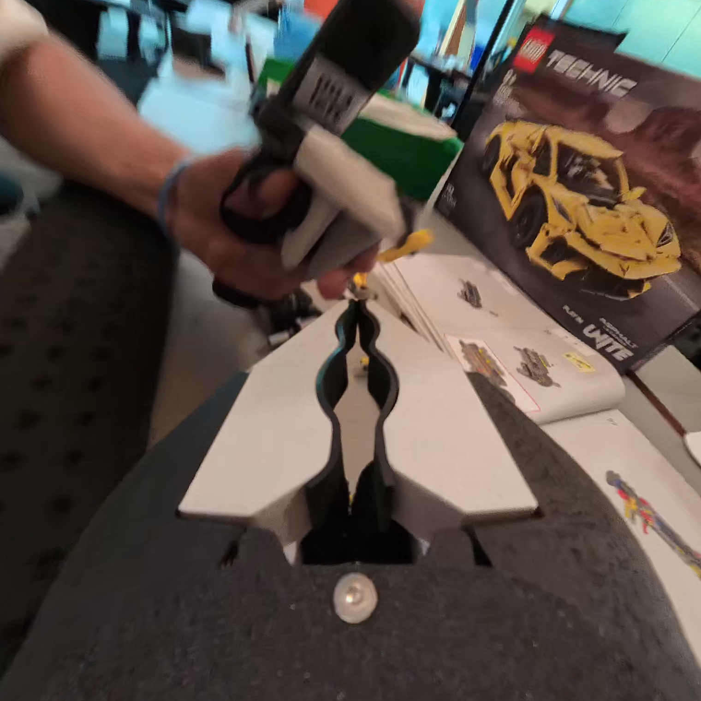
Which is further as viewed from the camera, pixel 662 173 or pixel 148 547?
pixel 662 173

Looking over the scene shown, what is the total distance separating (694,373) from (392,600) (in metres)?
0.66

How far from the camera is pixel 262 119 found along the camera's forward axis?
0.16m

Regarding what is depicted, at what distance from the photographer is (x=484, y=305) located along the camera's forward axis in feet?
1.44

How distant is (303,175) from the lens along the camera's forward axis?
149 mm

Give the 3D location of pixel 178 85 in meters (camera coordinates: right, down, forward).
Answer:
(-0.295, -0.457, 0.635)

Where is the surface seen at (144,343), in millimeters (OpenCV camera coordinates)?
(-129, -5, 236)

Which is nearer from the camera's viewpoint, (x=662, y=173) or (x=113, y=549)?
(x=113, y=549)

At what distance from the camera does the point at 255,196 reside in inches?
7.07

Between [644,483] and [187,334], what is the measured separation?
1.289 feet

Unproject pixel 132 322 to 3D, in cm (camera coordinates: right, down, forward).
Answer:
(-14.0, -1.9, 24.3)

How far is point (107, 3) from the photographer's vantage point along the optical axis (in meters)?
0.86

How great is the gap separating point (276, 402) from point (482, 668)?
0.197ft

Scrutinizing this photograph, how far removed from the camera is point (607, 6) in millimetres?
4089

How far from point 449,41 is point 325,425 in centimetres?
593.6

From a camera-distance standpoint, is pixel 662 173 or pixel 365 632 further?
pixel 662 173

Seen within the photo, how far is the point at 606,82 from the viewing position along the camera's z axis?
1.298 ft

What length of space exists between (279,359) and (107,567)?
56 mm

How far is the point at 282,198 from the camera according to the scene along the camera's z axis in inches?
6.73

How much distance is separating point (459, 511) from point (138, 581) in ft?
0.17

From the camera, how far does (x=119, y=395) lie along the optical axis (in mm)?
207
